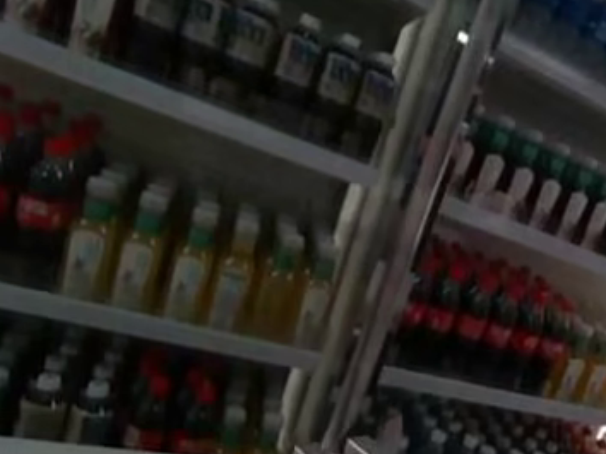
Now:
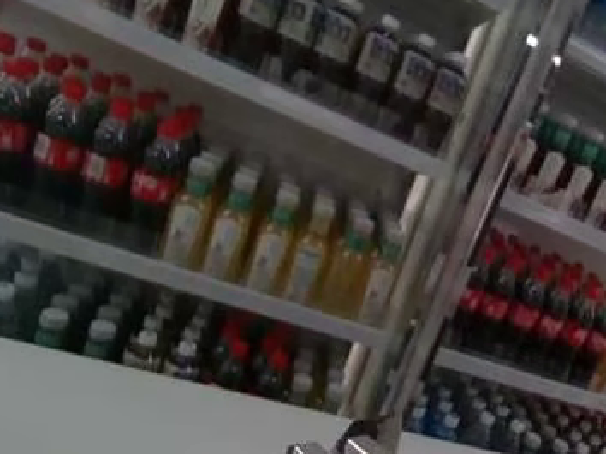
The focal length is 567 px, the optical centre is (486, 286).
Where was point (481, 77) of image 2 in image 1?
[413, 79]
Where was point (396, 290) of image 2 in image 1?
[333, 309]
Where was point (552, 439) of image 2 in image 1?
[507, 450]
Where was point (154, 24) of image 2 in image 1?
[32, 27]
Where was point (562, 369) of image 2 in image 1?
[513, 378]
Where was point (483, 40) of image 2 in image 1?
[413, 39]
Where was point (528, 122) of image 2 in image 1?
[463, 123]
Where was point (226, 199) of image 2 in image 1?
[134, 221]
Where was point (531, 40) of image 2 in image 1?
[462, 37]
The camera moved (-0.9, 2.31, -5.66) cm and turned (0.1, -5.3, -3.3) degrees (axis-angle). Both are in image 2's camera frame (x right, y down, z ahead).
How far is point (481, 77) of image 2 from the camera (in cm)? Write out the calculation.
In image 1: (413, 79)
Lens distortion: small
Corrected for the turn = (413, 79) rotated by (-0.1, 5.3, 3.3) degrees = (478, 79)
Disparity in x = 478 - 481 = -3 px, too small to triangulate
Depth ≈ 109.4 cm
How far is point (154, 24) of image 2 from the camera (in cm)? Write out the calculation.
In image 1: (32, 27)
Lens distortion: small
Corrected for the turn = (32, 27) rotated by (-0.1, 5.3, 3.3) degrees = (127, 22)
Disparity in x = 127 - 154 = -27 px
Pixels from centre = 127 - 486 = -359 px
Depth = (focal length × move right - pixels from centre × move ahead) / disparity = (567 × (-0.9) - (-359) × (-5.66)) / (-27) = (-510.3 - 2031.94) / (-27) = -2542.24 / (-27) = 94.2 cm
